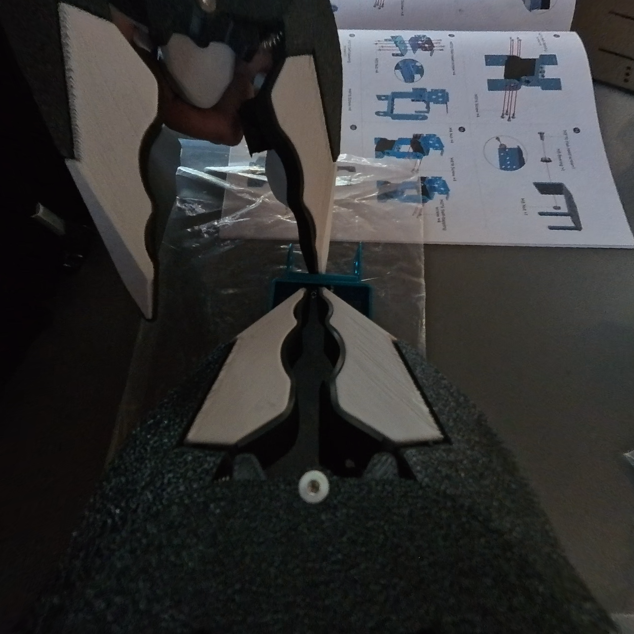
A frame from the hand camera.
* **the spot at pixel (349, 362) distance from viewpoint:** 9 cm.
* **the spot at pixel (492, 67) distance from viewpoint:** 22 cm.
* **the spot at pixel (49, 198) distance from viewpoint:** 15 cm.
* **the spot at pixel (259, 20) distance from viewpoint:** 10 cm.
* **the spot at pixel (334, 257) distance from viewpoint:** 18 cm.
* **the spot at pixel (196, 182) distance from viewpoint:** 19 cm.
